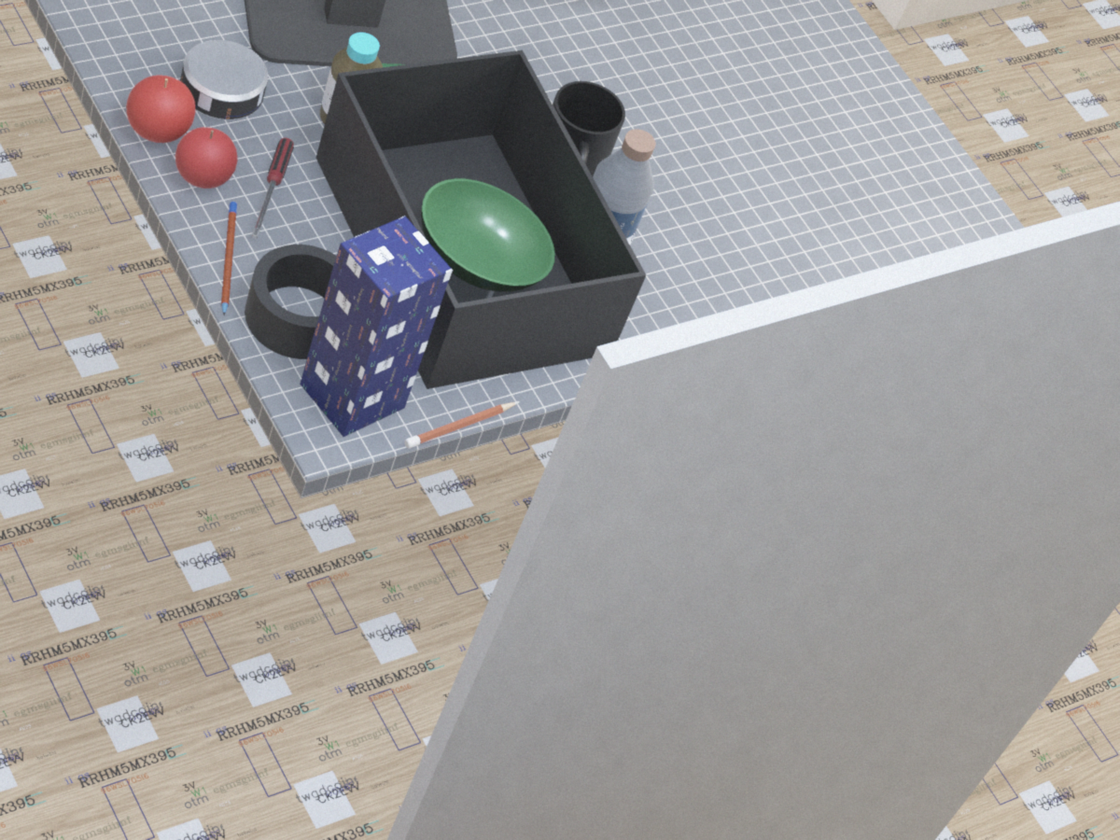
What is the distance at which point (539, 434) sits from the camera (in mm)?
3511

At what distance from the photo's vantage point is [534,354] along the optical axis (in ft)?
7.803

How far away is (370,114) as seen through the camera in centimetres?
246.8

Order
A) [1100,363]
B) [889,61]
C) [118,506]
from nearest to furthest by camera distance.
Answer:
1. [1100,363]
2. [889,61]
3. [118,506]

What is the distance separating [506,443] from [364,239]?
1.331 metres

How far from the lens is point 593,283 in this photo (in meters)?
2.323

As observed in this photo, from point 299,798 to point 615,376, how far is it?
1.461 m

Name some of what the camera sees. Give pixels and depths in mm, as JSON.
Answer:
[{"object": "pencil", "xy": [457, 425], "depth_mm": 2323}, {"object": "bowl", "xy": [486, 235], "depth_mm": 2475}]

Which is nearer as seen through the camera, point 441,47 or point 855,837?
point 441,47

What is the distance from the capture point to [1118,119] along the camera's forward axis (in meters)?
4.270

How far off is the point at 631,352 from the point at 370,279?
18.59 inches

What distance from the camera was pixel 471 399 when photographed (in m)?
2.357

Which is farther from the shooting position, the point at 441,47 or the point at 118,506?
the point at 118,506

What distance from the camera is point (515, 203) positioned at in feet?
8.127

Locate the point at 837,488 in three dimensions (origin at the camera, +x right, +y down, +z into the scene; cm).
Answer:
(23.3, 5.7, 208.9)

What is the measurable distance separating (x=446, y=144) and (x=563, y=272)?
0.630ft

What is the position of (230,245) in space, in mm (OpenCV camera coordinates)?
(-316, -167, 2387)

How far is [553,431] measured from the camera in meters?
3.522
